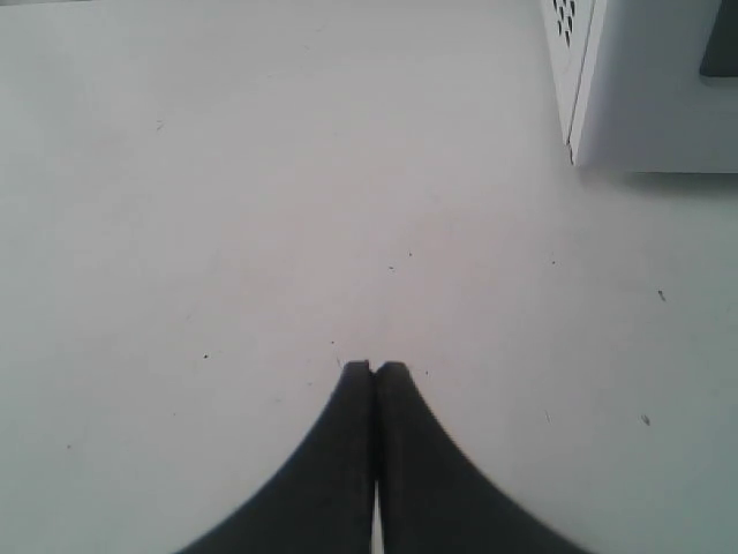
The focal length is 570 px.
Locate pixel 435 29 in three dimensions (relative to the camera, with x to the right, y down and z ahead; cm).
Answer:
(6.9, -22.2, 57.2)

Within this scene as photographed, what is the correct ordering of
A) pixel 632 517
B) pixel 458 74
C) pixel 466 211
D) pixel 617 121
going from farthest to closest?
pixel 458 74
pixel 466 211
pixel 617 121
pixel 632 517

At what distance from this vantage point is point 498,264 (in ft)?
1.035

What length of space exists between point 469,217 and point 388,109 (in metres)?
0.152

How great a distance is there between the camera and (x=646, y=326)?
27.7 centimetres

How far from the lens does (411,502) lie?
0.069 m

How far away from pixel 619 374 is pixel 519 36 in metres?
0.386

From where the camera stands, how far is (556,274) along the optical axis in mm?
307

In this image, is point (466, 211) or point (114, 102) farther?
point (114, 102)

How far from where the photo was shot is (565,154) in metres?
0.391

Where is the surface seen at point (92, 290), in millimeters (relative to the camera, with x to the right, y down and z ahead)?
(-156, 22, 325)

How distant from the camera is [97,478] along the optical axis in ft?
0.784

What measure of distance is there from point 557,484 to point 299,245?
0.190 meters

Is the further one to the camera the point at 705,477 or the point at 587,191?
the point at 587,191

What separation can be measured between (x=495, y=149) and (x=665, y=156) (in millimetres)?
113

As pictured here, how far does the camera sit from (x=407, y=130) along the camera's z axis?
43.0 centimetres

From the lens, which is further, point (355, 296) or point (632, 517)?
point (355, 296)

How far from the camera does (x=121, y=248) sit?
1.149 feet

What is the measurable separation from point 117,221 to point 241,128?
0.421ft

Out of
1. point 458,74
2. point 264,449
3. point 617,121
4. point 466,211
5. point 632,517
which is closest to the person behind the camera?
point 632,517

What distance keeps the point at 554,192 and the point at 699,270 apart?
95 mm

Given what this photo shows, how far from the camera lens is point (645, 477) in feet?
0.730

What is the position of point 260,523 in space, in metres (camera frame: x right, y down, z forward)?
(-0.012, 0.031, 0.064)
